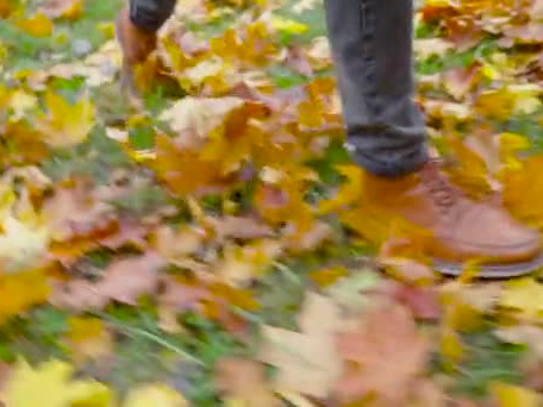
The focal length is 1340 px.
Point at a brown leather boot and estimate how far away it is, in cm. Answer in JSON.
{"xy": [460, 225], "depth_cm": 173.9}
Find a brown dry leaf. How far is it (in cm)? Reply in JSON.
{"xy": [111, 285], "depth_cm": 166.3}
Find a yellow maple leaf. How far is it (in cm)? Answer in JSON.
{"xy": [4, 245], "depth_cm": 171.0}
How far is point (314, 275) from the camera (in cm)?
167.0
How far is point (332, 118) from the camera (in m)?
2.067
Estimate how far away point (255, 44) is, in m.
2.463
